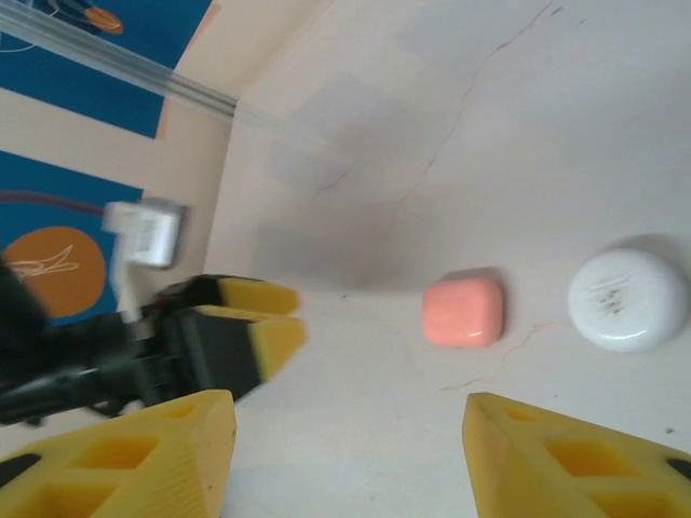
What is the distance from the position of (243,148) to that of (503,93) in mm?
572

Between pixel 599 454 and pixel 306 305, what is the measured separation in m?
0.411

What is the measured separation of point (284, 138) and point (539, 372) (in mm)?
498

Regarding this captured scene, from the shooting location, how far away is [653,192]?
0.211m

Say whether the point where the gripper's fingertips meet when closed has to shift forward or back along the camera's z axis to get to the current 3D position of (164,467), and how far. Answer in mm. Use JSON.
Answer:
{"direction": "back", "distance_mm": 33}

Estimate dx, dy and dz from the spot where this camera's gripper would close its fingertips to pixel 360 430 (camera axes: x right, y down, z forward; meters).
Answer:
(0.013, 0.111, 0.260)

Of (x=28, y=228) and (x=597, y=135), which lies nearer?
(x=597, y=135)

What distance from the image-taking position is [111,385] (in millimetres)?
257

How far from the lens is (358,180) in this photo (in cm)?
43.7

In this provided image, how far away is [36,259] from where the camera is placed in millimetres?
728

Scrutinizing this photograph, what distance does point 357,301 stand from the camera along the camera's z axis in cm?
39.4

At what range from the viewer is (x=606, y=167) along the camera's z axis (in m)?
0.234

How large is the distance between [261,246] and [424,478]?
1.318 feet

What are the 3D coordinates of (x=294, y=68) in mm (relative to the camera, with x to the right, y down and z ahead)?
(-75, -296, 661)

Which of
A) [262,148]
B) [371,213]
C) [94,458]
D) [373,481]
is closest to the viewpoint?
[94,458]

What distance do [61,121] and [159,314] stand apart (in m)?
0.719

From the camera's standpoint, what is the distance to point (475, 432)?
0.086 metres

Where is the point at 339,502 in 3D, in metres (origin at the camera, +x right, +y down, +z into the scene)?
(-0.002, 0.208, 0.356)

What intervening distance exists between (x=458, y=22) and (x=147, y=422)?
0.394 meters

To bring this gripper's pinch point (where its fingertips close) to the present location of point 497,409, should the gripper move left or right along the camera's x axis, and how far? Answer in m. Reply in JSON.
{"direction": "right", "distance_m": 0.028}

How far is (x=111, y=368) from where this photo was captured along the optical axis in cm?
25.3

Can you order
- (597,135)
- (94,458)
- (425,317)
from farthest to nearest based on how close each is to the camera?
(425,317) > (597,135) > (94,458)

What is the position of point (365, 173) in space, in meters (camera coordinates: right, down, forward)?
(0.024, -0.085, 0.430)

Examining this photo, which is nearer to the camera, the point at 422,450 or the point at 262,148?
the point at 422,450

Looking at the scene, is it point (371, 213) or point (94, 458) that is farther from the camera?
point (371, 213)

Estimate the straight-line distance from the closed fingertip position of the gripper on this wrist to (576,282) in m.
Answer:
0.171

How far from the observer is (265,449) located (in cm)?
47.9
